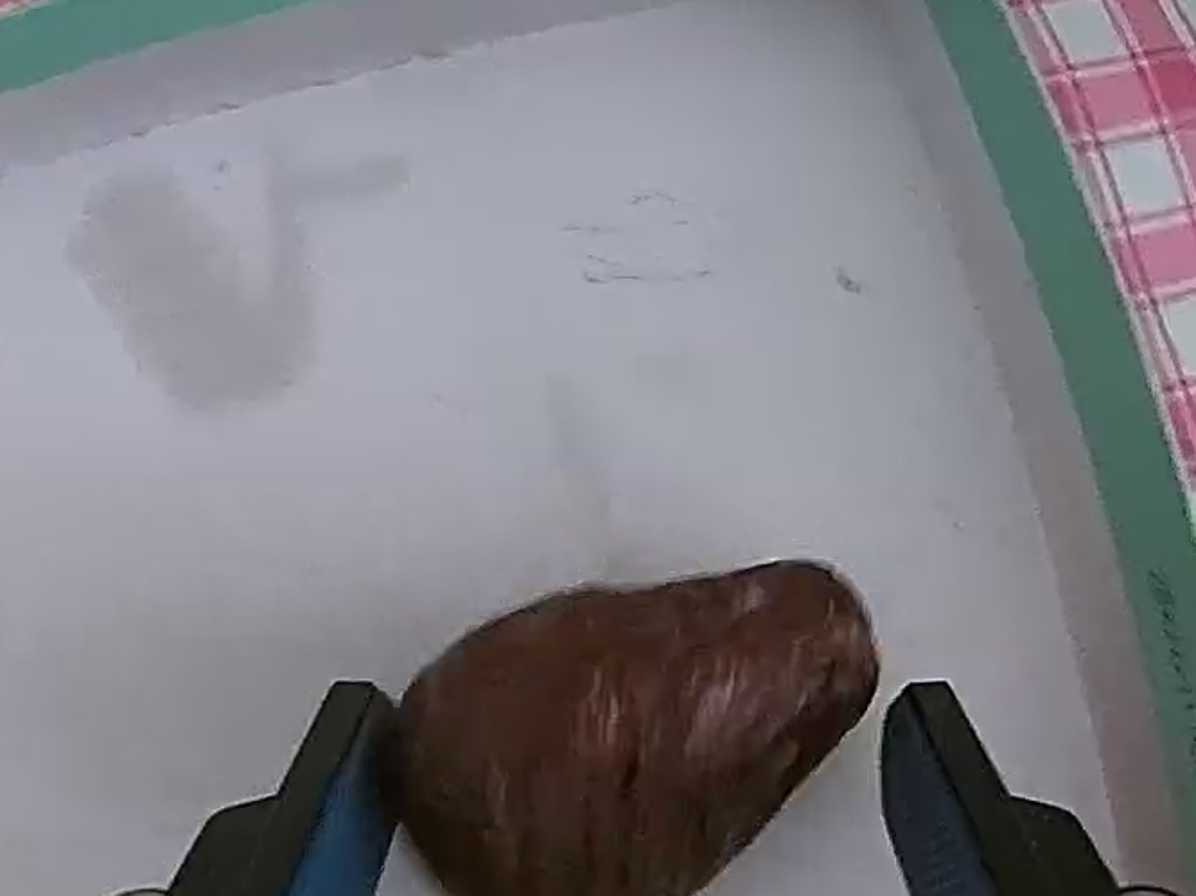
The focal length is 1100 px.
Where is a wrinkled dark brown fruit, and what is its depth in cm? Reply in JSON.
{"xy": [593, 751], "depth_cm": 10.4}
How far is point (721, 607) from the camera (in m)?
0.114
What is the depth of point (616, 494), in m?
0.140
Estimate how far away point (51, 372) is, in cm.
14.1
